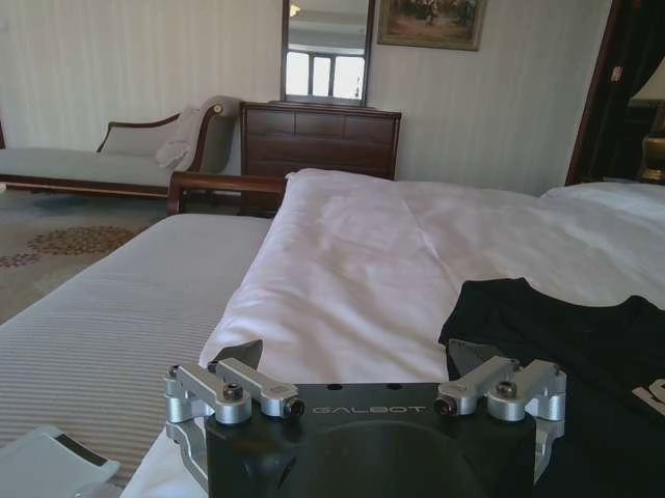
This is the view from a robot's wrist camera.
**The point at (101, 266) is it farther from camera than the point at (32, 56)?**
Nope.

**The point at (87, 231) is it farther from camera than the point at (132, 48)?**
Nope.

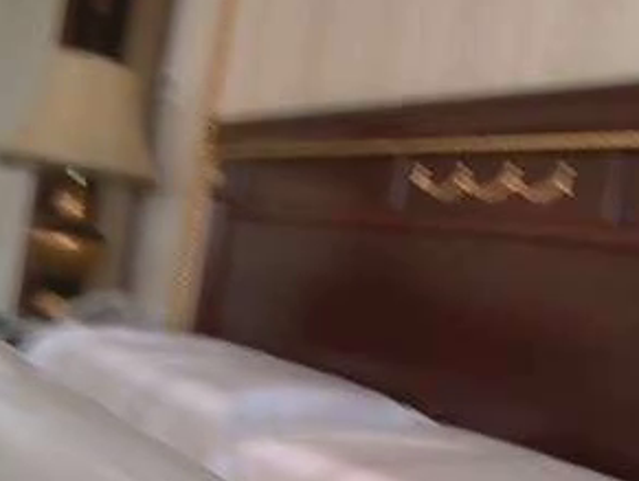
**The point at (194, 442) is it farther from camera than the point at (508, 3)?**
Nope.

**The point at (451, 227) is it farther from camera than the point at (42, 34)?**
Nope.

